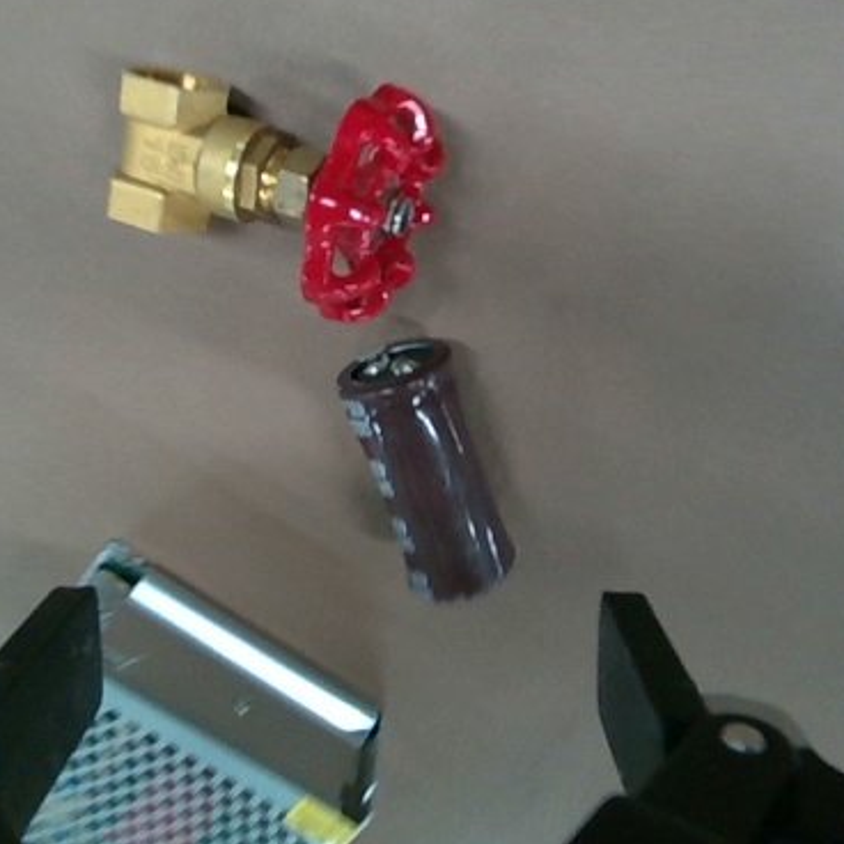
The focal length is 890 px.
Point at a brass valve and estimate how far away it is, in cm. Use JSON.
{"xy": [200, 161], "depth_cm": 19.5}
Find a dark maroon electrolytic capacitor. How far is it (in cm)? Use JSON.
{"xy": [400, 391], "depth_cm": 20.9}
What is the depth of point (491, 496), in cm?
23.0
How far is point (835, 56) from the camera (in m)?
0.201
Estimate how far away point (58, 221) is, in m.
0.229
